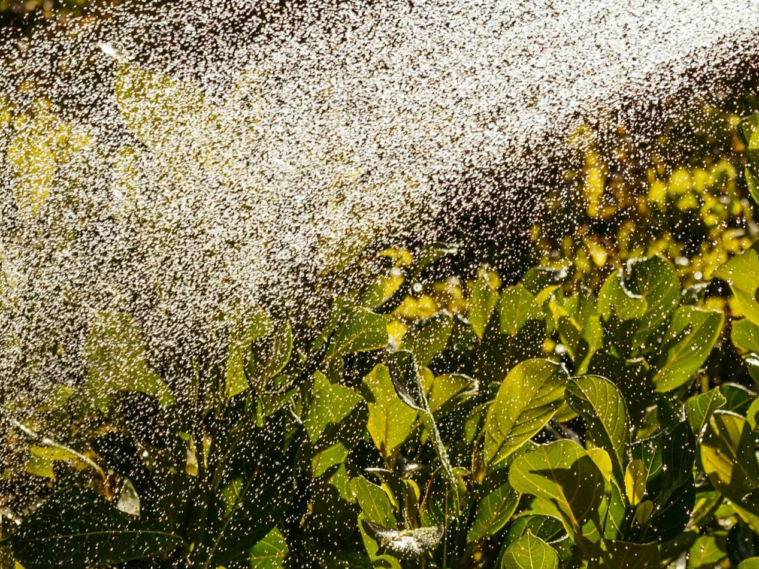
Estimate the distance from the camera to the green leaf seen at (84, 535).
Roughly 43 in.

